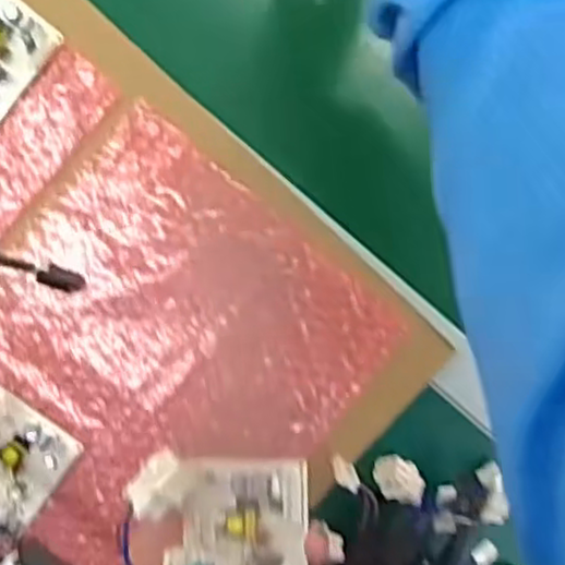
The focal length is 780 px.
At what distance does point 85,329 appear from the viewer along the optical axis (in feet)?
1.706

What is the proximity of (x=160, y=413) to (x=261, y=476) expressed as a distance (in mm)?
170

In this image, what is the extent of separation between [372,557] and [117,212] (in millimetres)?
289

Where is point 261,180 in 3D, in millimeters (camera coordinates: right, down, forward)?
(-15, -68, 529)

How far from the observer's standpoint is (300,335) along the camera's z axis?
533mm

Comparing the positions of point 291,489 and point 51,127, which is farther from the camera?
point 51,127

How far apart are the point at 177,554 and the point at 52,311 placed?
0.645ft

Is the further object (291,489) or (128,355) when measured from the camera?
(128,355)

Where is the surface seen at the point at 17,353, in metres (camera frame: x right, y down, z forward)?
(-0.178, 0.048, 0.514)

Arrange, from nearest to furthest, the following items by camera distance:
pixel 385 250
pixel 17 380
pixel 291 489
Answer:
pixel 291 489
pixel 17 380
pixel 385 250

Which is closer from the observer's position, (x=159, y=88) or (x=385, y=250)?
(x=159, y=88)

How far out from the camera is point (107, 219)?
0.526 m

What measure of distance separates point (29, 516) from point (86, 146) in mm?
252

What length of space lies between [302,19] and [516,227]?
33.8cm

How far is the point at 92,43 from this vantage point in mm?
518

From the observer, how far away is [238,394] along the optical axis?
533mm

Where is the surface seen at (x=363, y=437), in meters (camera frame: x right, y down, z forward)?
(0.055, 0.105, 0.533)

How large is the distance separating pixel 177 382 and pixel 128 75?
209 mm

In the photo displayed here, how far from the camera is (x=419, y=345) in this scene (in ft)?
1.748

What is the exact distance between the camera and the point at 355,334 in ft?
1.749

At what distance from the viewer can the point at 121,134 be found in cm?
52.6

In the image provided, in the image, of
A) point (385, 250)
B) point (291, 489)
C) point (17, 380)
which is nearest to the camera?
point (291, 489)

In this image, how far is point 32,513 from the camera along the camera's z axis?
51.1cm
